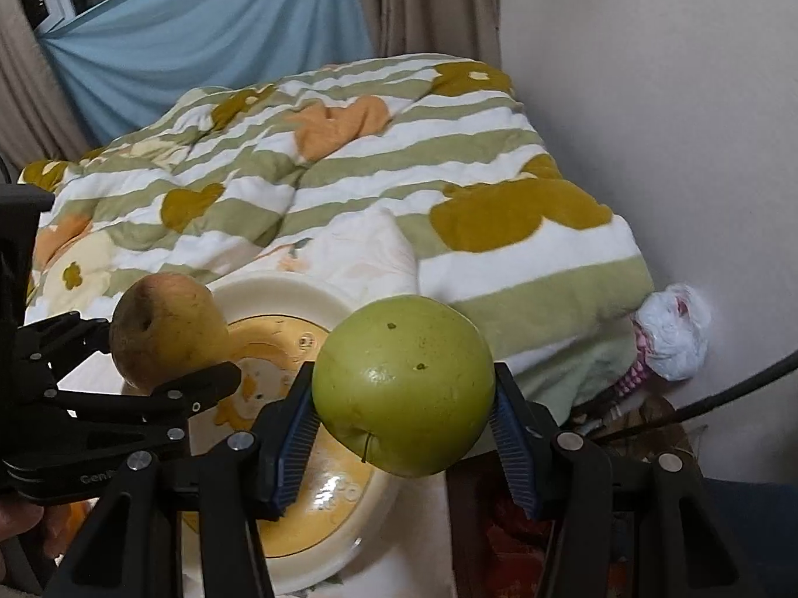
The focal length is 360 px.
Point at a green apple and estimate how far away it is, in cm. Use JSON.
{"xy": [403, 387], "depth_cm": 8.7}
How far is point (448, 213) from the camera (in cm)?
45.0
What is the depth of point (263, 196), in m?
0.582
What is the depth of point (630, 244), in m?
0.355
